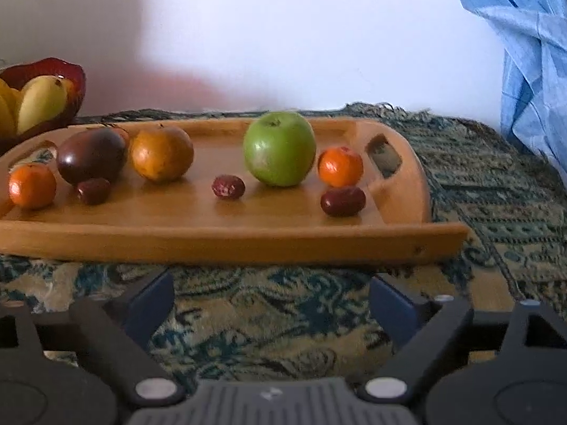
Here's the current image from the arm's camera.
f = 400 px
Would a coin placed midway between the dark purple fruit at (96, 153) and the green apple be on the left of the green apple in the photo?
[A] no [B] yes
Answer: [B]
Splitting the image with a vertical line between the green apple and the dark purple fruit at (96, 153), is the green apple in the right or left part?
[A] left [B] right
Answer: [B]
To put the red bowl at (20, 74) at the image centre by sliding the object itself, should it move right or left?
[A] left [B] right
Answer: [B]
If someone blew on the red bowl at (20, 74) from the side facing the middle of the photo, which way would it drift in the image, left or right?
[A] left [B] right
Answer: [A]
